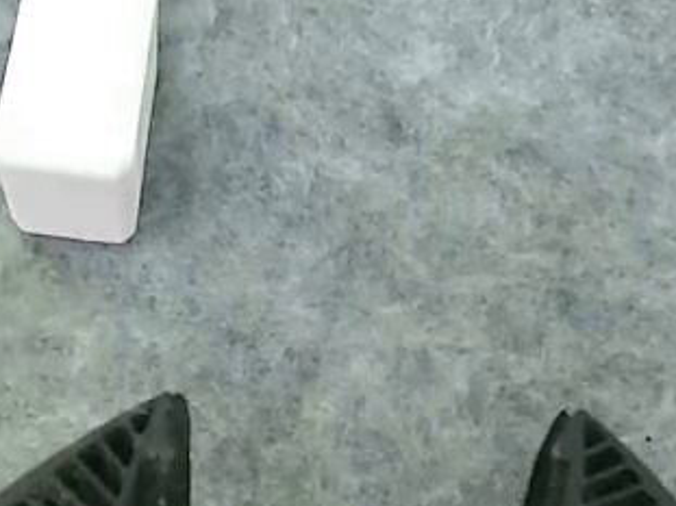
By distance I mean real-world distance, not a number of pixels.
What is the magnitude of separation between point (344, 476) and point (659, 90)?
0.113 m

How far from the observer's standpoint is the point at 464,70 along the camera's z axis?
207mm

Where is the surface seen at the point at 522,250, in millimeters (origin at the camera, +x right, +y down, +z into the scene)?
(36, 0, 194)

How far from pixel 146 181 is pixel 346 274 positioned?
0.041 metres

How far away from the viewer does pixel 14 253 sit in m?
0.166

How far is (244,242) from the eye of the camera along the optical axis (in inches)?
7.03

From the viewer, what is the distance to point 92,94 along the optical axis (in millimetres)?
149

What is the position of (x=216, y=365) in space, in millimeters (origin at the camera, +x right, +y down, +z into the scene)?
(-21, 20, 168)

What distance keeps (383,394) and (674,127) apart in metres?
0.092

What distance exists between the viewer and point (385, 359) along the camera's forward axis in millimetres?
178

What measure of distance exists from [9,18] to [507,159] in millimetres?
101

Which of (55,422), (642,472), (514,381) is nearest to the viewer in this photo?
(642,472)

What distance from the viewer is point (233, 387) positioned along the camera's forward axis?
0.168m

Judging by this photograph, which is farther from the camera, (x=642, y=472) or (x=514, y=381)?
(x=514, y=381)

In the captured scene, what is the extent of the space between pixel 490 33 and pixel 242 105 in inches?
2.32

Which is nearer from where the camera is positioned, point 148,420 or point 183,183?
point 148,420

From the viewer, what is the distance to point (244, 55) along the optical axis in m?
0.194

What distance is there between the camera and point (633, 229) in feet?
0.668

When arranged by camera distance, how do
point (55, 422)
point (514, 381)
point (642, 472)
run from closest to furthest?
1. point (642, 472)
2. point (55, 422)
3. point (514, 381)

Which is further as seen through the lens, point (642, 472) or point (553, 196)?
point (553, 196)

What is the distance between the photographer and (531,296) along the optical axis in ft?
0.626

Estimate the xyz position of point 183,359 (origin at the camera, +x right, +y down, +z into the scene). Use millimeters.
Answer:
(-27, 18, 167)
